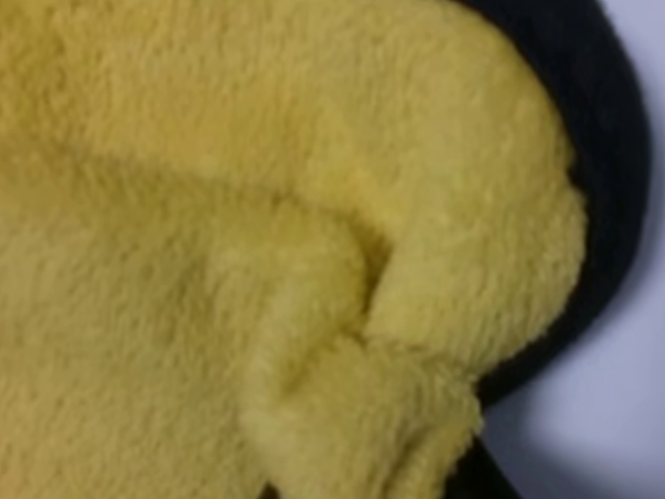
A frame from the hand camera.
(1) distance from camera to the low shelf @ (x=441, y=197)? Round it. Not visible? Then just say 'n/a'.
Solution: n/a
(2) What distance separates the point at (x=268, y=366) from the yellow towel @ (x=360, y=425)? Roughly is fine. Not visible? Then just say 'n/a'.
Solution: 16mm
(3) Please tell me the depth of the point at (x=49, y=198) as seen from the camera. Roughly is fine.
Solution: 111mm
